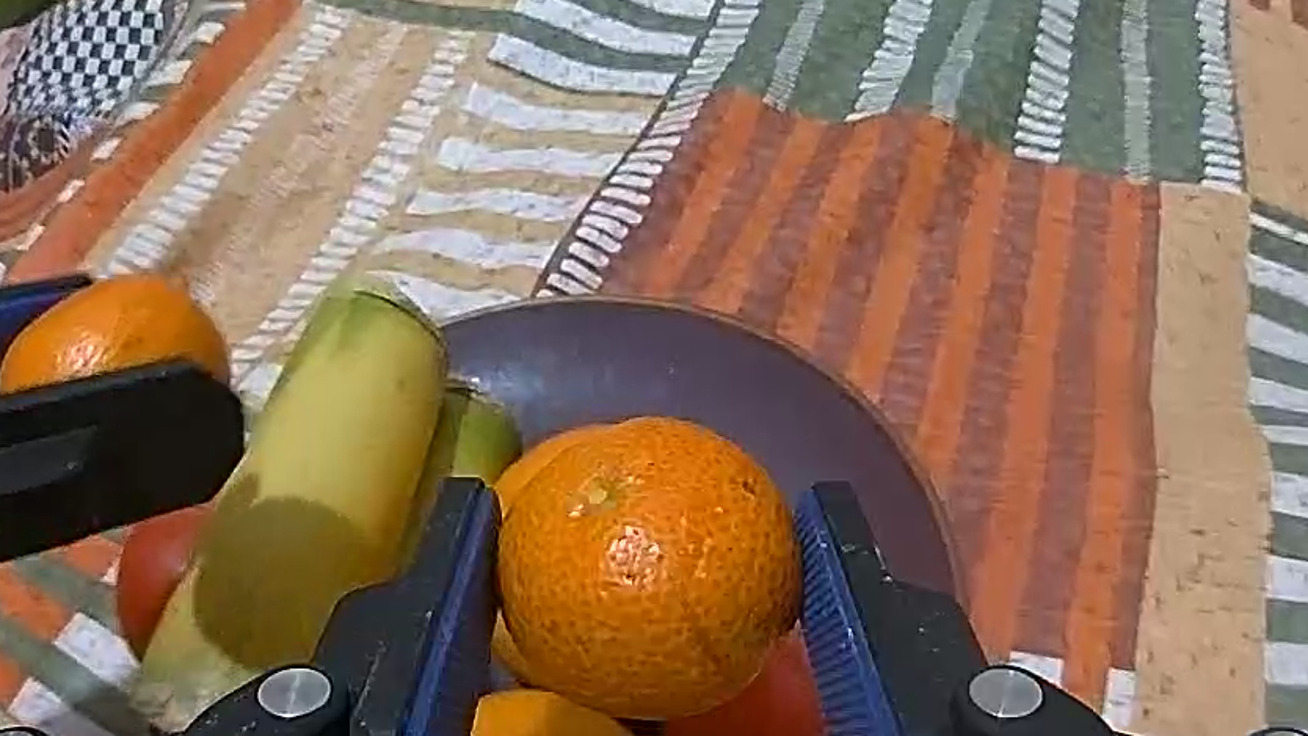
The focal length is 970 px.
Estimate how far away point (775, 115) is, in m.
0.339
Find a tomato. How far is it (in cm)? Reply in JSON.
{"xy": [157, 550], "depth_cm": 19.3}
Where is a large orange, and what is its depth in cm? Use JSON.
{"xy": [645, 550], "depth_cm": 10.3}
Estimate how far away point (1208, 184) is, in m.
0.297
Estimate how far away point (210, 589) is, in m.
0.159
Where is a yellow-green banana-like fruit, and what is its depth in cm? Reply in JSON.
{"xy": [305, 528], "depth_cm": 17.1}
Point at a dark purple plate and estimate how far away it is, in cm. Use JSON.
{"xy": [557, 364], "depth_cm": 25.9}
